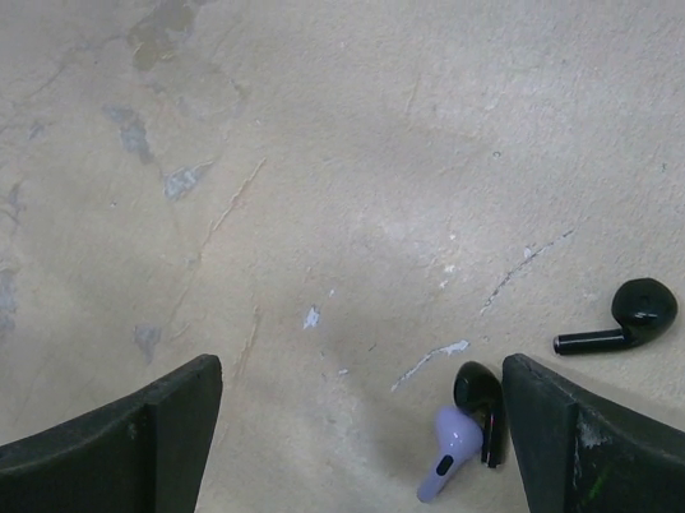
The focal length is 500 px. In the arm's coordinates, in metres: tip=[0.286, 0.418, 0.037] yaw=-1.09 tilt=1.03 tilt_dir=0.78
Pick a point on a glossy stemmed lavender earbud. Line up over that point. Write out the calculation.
Glossy stemmed lavender earbud: pixel (457, 430)
Spot straight below the gripper: (392, 363)
Offset right in the image ≈ 0.023 m
Offset up in the image ≈ -0.020 m
Image right, in the arm's axes = (cos(yaw), sin(yaw)) = (cos(-1.09), sin(-1.09)) = (0.462, -0.887)
Image up, in the arm's axes = (-sin(yaw), cos(yaw)) = (0.887, 0.462)
Move = offset right * image right + offset up * image up = 0.023 * (0.462, -0.887) + (-0.020) * (0.887, 0.462) = (-0.007, -0.030) m
Target = tip + move = (0.286, 0.418) + (-0.007, -0.030) = (0.279, 0.388) m
Distance to move = sqrt((-0.007)^2 + (-0.030)^2) = 0.031 m
Lined up before moving (within 0.02 m)? 0.031 >= 0.02, so no
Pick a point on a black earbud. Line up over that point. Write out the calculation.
Black earbud: pixel (477, 388)
Spot straight below the gripper: (392, 363)
Offset right in the image ≈ 0.030 m
Offset up in the image ≈ -0.007 m
Image right, in the arm's axes = (cos(yaw), sin(yaw)) = (cos(-1.09), sin(-1.09)) = (0.462, -0.887)
Image up, in the arm's axes = (-sin(yaw), cos(yaw)) = (0.887, 0.462)
Move = offset right * image right + offset up * image up = 0.030 * (0.462, -0.887) + (-0.007) * (0.887, 0.462) = (0.008, -0.030) m
Target = tip + move = (0.286, 0.418) + (0.008, -0.030) = (0.294, 0.388) m
Distance to move = sqrt(0.008^2 + (-0.030)^2) = 0.031 m
Lined up before moving (within 0.02 m)? 0.031 >= 0.02, so no
